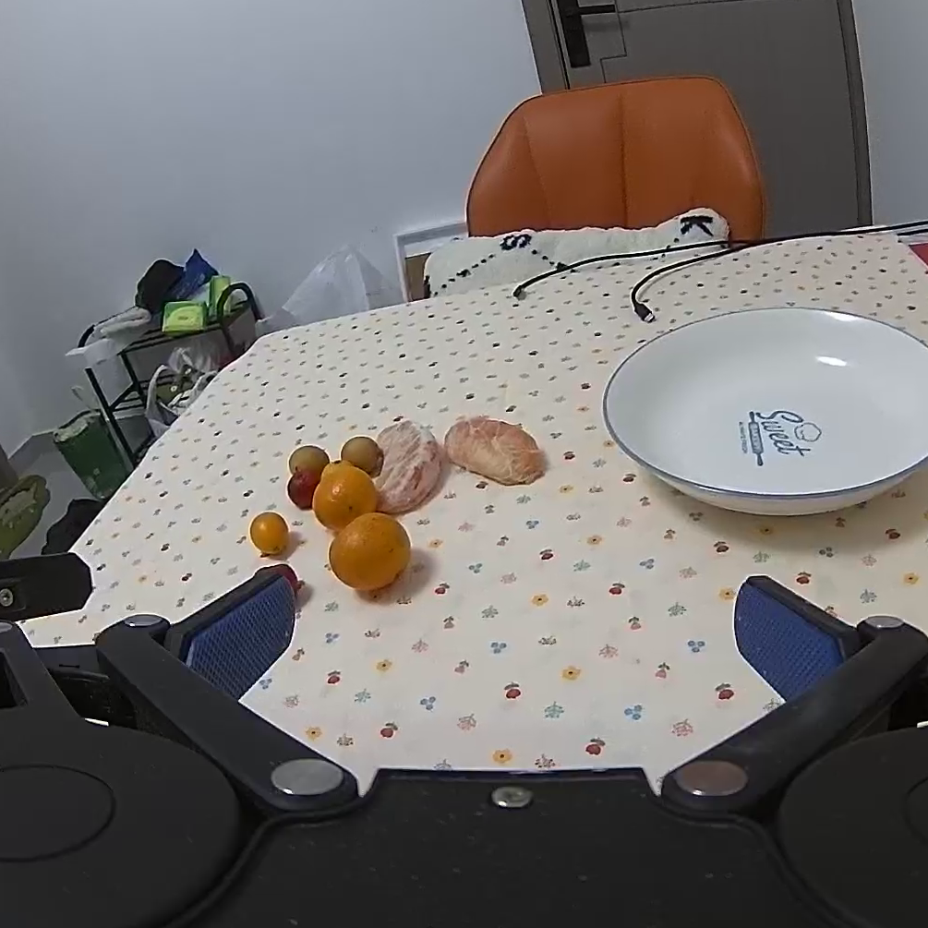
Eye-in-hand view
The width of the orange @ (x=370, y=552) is 1.7 in.
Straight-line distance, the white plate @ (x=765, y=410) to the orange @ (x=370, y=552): 9.7 in.
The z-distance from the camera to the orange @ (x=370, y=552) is 13.1 in.
